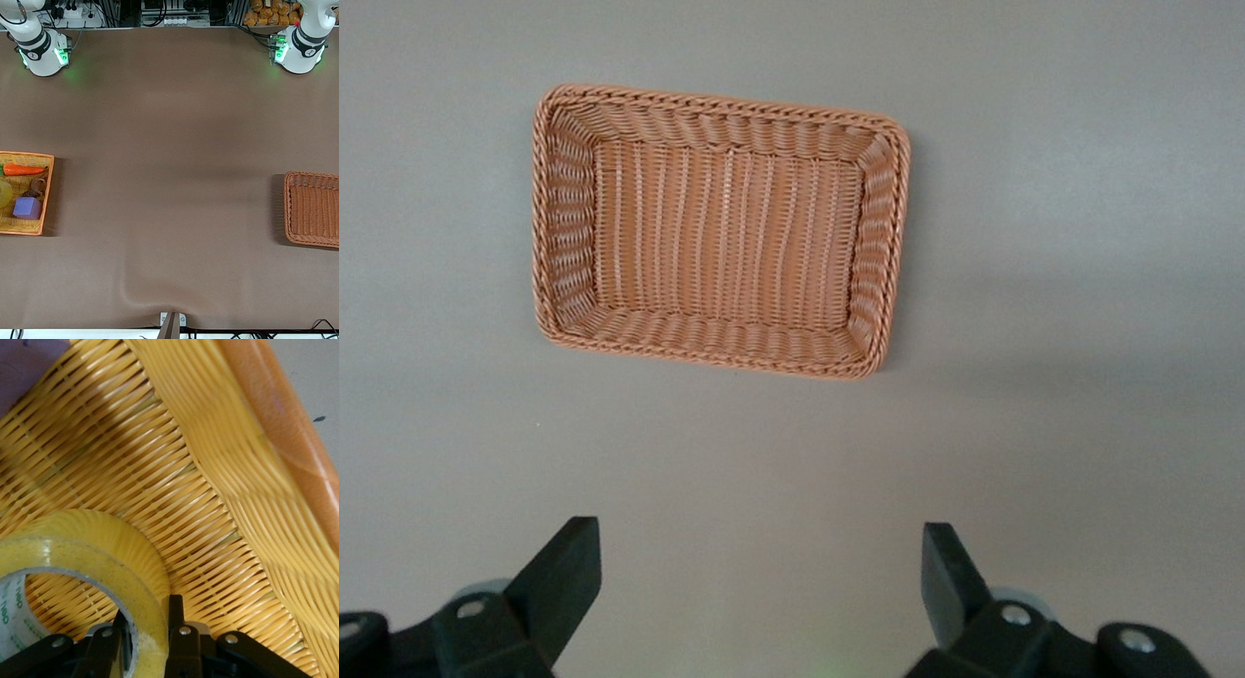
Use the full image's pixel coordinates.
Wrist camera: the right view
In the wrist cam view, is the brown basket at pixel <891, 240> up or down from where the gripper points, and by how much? 12.8 centimetres up
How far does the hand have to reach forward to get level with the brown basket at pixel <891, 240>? 35.3 centimetres
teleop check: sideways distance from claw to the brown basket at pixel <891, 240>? 9.7 centimetres to the right
